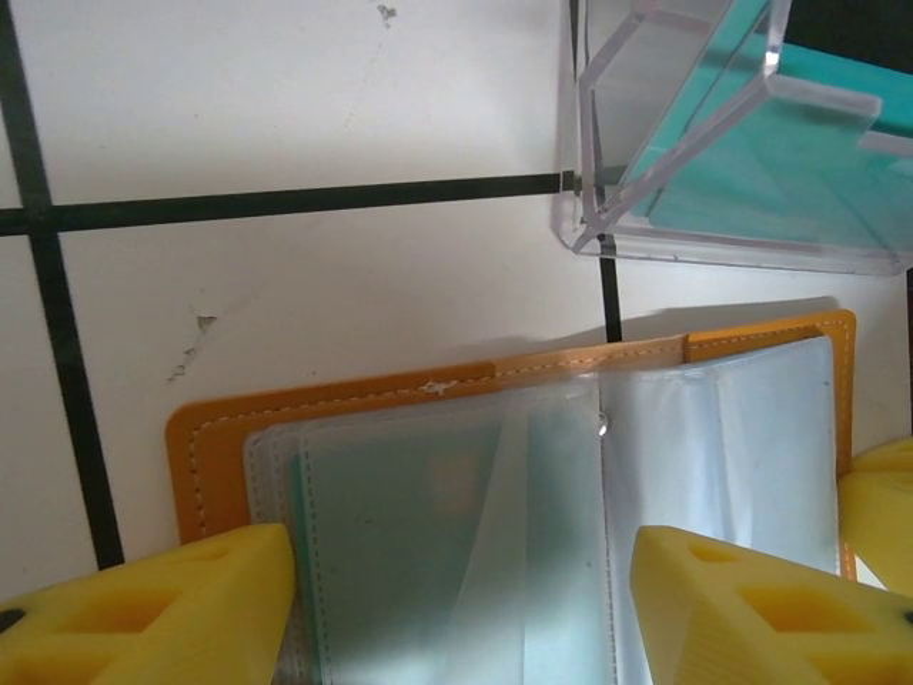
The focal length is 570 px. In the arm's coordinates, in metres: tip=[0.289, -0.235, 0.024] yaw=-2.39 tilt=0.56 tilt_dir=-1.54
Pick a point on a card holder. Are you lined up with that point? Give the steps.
Card holder: at (430, 414)
Where the gripper would land: (447, 537)
Offset right in the image ≈ -0.001 m
Offset up in the image ≈ 0.022 m
Image right, in the arm's axes = (cos(yaw), sin(yaw)) = (cos(-2.39), sin(-2.39)) = (-0.731, -0.683)
Image up, in the arm's axes = (-sin(yaw), cos(yaw)) = (0.683, -0.731)
Move = offset right × image right + offset up × image up = -0.001 × (-0.731, -0.683) + 0.022 × (0.683, -0.731) = (0.016, -0.015) m
New position = tip + move = (0.289, -0.235) + (0.016, -0.015) = (0.305, -0.250) m
Distance to move = √(0.016² + (-0.015)²) = 0.022 m
Lined up (within 0.02 m)? 0.022 ≥ 0.02, so no
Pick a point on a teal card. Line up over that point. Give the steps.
Teal card: at (799, 129)
Where the gripper would land: (447, 537)
Offset right in the image ≈ 0.045 m
Offset up in the image ≈ 0.067 m
Image right, in the arm's axes = (cos(yaw), sin(yaw)) = (cos(-2.39), sin(-2.39)) = (-0.731, -0.683)
Image up, in the arm's axes = (-sin(yaw), cos(yaw)) = (0.683, -0.731)
Move = offset right × image right + offset up × image up = 0.045 × (-0.731, -0.683) + 0.067 × (0.683, -0.731) = (0.013, -0.080) m
New position = tip + move = (0.289, -0.235) + (0.013, -0.080) = (0.302, -0.315) m
Distance to move = √(0.013² + (-0.080)²) = 0.081 m
Lined up before moving (within 0.02 m)? 0.081 ≥ 0.02, so no
